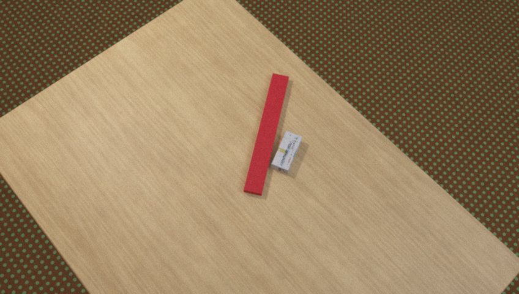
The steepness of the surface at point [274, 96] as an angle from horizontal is 0°.
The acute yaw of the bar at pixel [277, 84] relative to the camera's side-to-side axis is 78°.
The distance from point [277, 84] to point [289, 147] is 140 millimetres.
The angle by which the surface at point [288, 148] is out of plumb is 90°.
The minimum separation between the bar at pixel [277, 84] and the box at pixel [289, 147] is 5 millimetres.
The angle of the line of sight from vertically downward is 25°.
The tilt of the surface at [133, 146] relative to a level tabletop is 0°.
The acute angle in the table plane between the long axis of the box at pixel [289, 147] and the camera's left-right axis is 67°.
